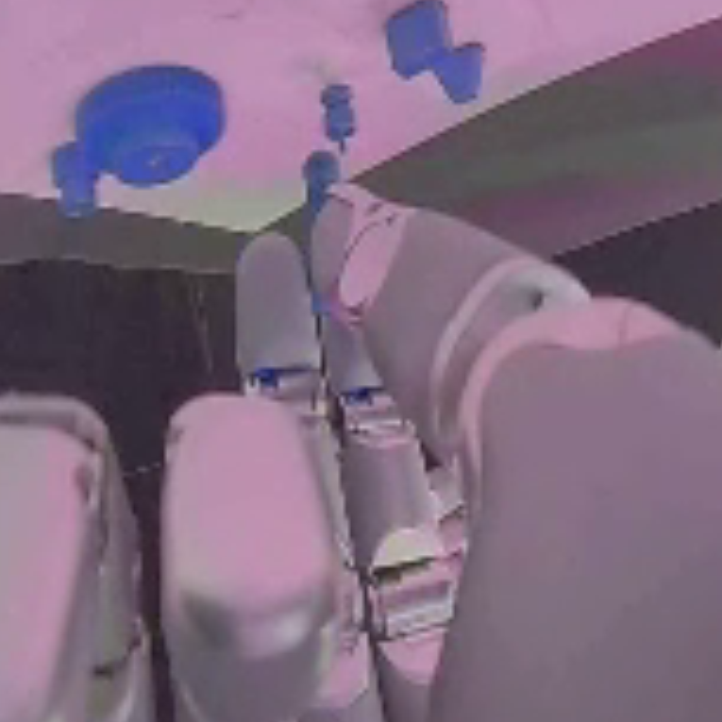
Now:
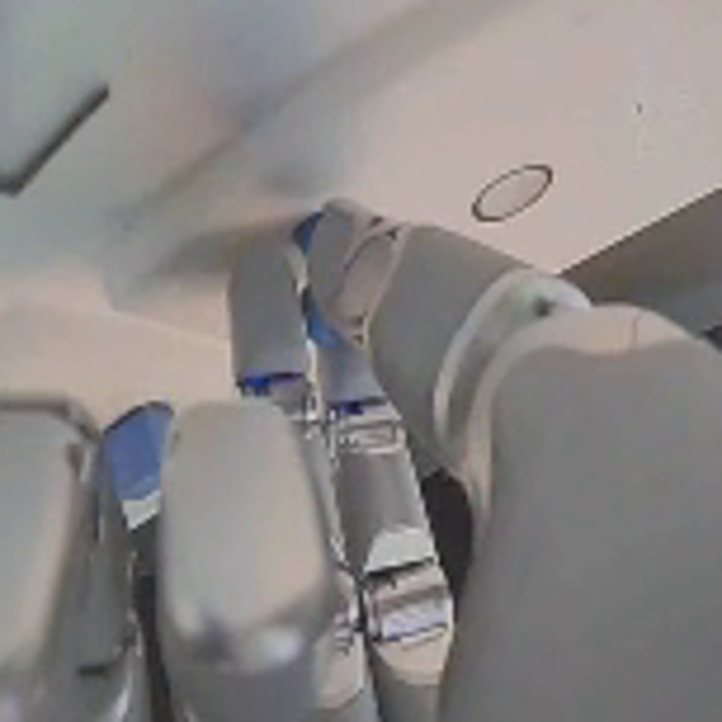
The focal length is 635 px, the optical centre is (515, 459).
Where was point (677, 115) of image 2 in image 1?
out of view
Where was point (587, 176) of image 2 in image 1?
out of view
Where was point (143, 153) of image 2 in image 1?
out of view
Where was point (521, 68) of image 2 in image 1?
out of view
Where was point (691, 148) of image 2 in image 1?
out of view
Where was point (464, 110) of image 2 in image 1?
out of view
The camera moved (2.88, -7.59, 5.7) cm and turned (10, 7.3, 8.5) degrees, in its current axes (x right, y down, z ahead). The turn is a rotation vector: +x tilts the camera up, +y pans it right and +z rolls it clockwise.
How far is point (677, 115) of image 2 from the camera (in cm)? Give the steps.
In image 1: out of view, so can't triangulate
Depth ≈ 16.6 cm
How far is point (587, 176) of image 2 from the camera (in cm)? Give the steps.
In image 1: out of view, so can't triangulate
Depth ≈ 17.5 cm
